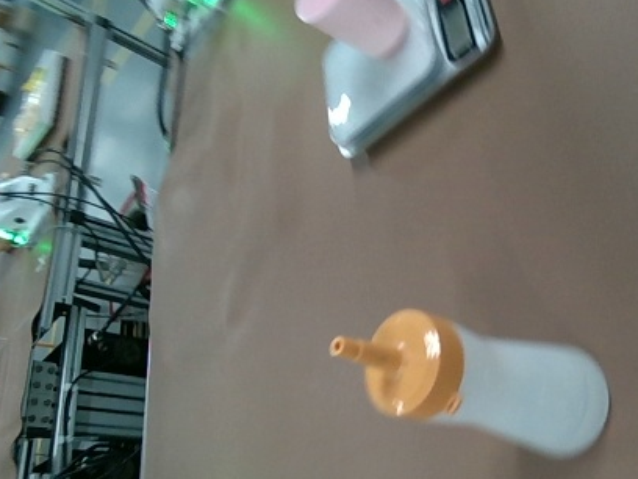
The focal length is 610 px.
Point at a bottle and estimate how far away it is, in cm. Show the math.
Location: (537, 395)
Edge pixels: (458, 423), (480, 335)
Apparent span = sqrt((480 - 458)^2 + (423 - 335)^2) = 91 px
Real span: about 4.8 cm
Depth = focal length * real span / apparent span = 610 * 4.8 / 91 = 32.2 cm
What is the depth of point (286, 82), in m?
0.808
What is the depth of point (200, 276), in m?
0.843
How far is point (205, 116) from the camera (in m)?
0.976
